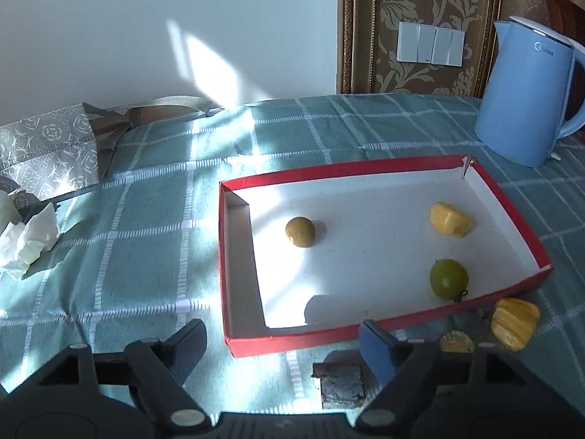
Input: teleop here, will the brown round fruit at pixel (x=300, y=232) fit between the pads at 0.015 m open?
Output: no
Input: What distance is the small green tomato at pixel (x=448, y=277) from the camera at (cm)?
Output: 24.6 cm
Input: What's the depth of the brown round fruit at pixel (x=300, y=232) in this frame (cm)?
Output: 29.8 cm
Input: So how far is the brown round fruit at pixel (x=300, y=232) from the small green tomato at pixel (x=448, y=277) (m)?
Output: 0.138 m
